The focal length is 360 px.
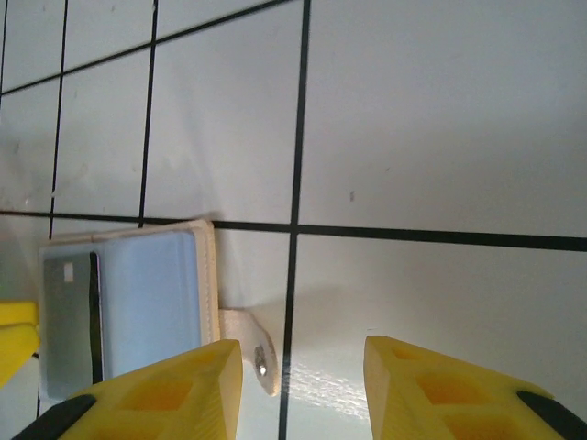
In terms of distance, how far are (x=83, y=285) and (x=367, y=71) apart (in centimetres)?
19.2

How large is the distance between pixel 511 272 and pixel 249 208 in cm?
10.2

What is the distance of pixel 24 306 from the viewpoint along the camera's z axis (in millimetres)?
248

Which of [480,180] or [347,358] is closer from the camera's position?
[480,180]

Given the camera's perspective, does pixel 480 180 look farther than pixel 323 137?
No

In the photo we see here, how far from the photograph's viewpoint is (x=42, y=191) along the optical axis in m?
0.26

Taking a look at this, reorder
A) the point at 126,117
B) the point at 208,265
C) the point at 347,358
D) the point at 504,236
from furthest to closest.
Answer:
1. the point at 126,117
2. the point at 208,265
3. the point at 347,358
4. the point at 504,236

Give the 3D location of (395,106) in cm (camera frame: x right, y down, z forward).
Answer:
(3.7, -4.2, 12.9)

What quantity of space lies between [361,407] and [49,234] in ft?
0.78

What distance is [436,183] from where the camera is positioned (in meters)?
0.12

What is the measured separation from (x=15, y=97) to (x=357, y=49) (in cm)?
29.5

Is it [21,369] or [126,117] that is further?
[21,369]

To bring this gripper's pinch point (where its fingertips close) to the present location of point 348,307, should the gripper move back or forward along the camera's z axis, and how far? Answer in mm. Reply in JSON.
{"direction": "forward", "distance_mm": 42}

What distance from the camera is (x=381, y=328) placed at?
128mm

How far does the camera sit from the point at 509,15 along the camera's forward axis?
112mm

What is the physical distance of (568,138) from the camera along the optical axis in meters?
0.10

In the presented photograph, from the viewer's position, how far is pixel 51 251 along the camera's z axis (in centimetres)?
23.2

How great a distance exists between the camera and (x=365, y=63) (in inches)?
5.35

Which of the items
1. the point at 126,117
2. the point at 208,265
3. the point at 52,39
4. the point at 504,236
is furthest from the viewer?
the point at 52,39

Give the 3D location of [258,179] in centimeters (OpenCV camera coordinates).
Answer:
(-1.5, -2.0, 16.0)

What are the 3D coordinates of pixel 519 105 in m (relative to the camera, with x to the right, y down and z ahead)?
(0.069, -0.036, 0.109)

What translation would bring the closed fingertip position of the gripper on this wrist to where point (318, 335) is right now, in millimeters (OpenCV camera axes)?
(8, 9, 48)

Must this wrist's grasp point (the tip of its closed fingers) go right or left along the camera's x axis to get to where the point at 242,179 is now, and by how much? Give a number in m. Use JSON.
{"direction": "left", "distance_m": 0.025}

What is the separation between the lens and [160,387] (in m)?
0.07

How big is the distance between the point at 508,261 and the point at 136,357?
0.17m

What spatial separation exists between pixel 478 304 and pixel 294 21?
0.433ft

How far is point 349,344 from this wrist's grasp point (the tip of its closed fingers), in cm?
4.6
